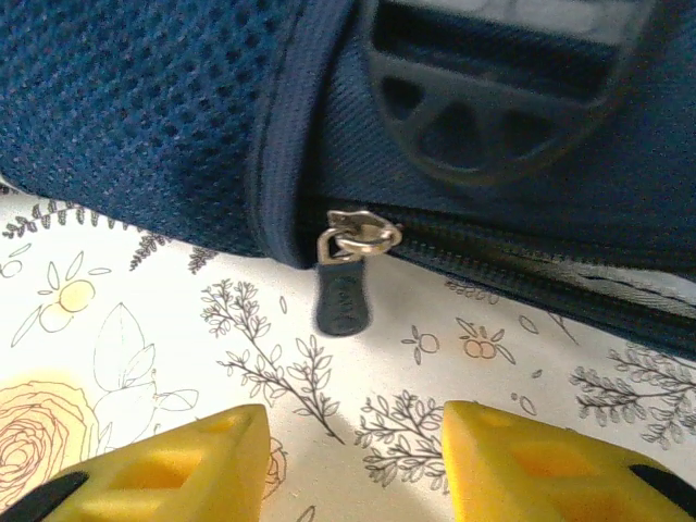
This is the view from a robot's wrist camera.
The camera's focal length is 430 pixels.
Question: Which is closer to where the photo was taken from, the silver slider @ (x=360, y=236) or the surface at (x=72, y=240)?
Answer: the silver slider @ (x=360, y=236)

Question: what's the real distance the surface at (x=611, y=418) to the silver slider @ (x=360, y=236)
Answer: approx. 3.4 inches

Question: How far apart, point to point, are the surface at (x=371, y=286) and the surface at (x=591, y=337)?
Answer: approx. 2.6 inches

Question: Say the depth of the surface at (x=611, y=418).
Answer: approx. 4.4 inches

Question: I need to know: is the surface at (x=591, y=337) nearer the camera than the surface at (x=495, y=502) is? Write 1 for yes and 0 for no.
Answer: 0

